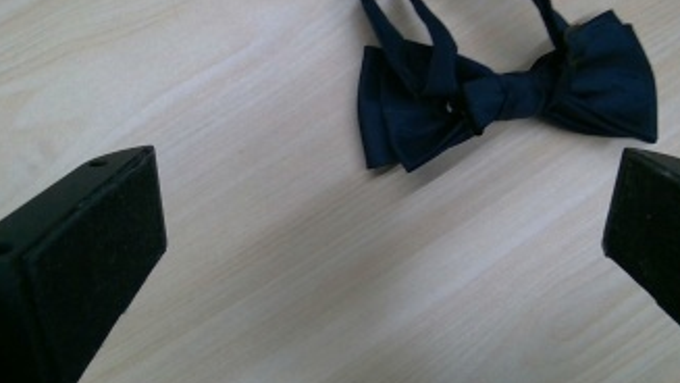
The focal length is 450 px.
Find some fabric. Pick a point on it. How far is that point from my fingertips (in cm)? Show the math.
Where the fingertips would meet: at (394, 170), depth ~ 11.2 cm
Fabric: at (435, 96), depth ~ 15.8 cm
Forward = object depth - fingertip depth = 15.8 - 11.2 = 4.6 cm
Right of the fingertips ~ 1.9 cm
Down from the fingertips ~ -2.5 cm
Straight-line distance = sqrt(forward**2 + right**2 + down**2) = sqrt(4.6**2 + 1.9**2 + (-2.5)**2) = 5.6 cm
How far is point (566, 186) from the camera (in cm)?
17.6
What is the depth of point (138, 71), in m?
0.176
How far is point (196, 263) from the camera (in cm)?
16.7
